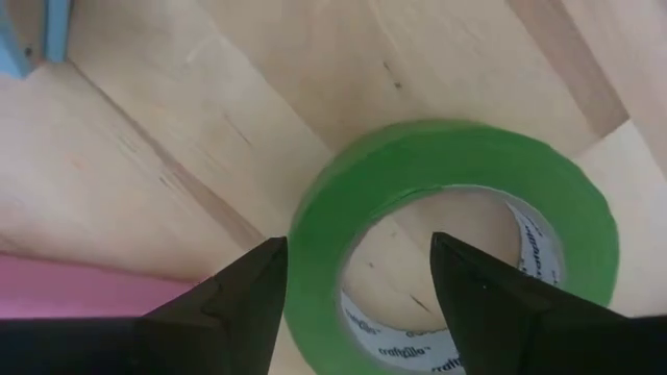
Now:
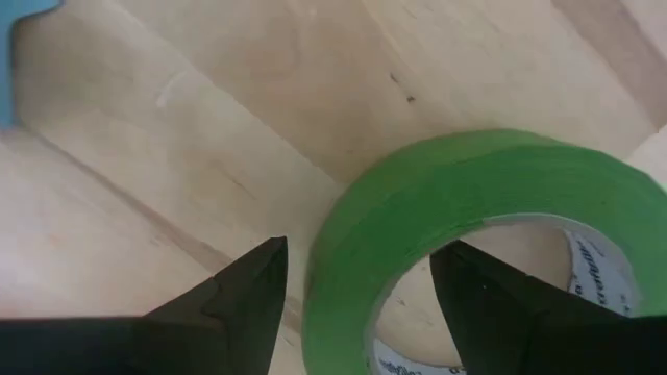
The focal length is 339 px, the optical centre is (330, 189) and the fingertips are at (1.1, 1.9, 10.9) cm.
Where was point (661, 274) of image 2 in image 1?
[584, 255]
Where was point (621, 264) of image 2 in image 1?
[554, 243]
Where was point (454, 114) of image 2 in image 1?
[434, 102]
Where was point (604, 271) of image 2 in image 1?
[542, 251]
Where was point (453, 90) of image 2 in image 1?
[435, 82]
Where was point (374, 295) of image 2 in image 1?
[343, 245]
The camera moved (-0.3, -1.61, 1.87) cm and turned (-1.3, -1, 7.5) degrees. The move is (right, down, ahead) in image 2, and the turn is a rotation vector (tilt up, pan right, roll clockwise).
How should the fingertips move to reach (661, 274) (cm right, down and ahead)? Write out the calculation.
Same point in image 1: (584, 255)
Lens distortion: small
Corrected for the turn = (584, 255) rotated by (1.3, 1, -7.5) degrees = (599, 214)
Parallax in x = 599 - 661 = -62 px
Pixels from centre = 599 - 330 = 269 px
Depth = (focal length * move right - pixels from centre * move ahead) / parallax = (339 * (-0.3) - 269 * 1.87) / (-62) = (-101.7 - 503.03) / (-62) = -604.73 / (-62) = 9.8 cm
Right of the camera = (x - centre x) * depth / focal length = (661 - 330) * 9.8 / 339 = 9.6 cm
Down from the camera = (y - centre y) * depth / focal length = (274 - 189) * 9.8 / 339 = 2.5 cm
Offset = (right, down, depth) - fingertips = (9.6, 2.5, 9.8) - (1.1, 1.9, 10.9) = (8.5, 0.6, -1.1) cm
Between the fingers? no
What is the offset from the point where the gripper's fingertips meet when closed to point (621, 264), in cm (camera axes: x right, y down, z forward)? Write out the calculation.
Same point in image 1: (554, 243)
Lens distortion: small
Corrected for the turn = (554, 243) rotated by (1.3, 1, -7.5) degrees = (567, 205)
Parallax in y = 205 - 264 = -59 px
Pixels from centre = 205 - 189 = 16 px
Depth = (focal length * move down - pixels from centre * move ahead) / parallax = (339 * (-1.61) - 16 * 1.87) / (-59) = (-545.79 - 29.92) / (-59) = -575.71 / (-59) = 9.8 cm
Right of the camera = (x - centre x) * depth / focal length = (621 - 330) * 9.8 / 339 = 8.4 cm
Down from the camera = (y - centre y) * depth / focal length = (264 - 189) * 9.8 / 339 = 2.2 cm
Offset = (right, down, depth) - fingertips = (8.4, 2.2, 9.8) - (1.1, 1.9, 10.9) = (7.3, 0.3, -1.1) cm
Between the fingers? no
